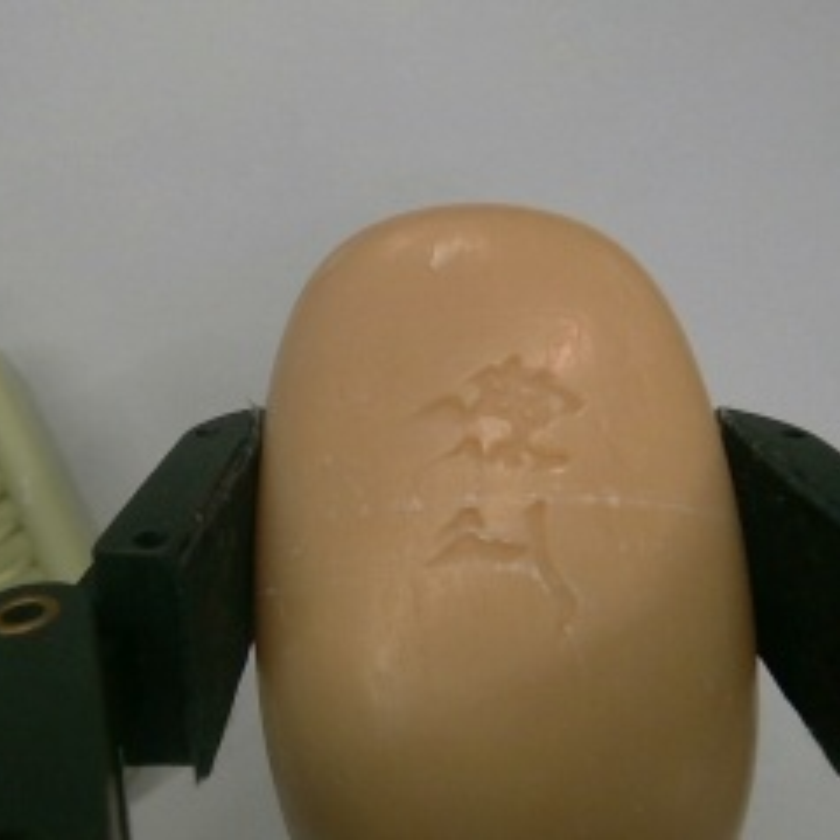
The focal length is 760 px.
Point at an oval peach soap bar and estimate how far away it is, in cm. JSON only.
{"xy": [505, 589], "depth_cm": 7.1}
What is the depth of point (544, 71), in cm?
28.3
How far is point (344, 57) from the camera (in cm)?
27.9
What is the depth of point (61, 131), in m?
0.250
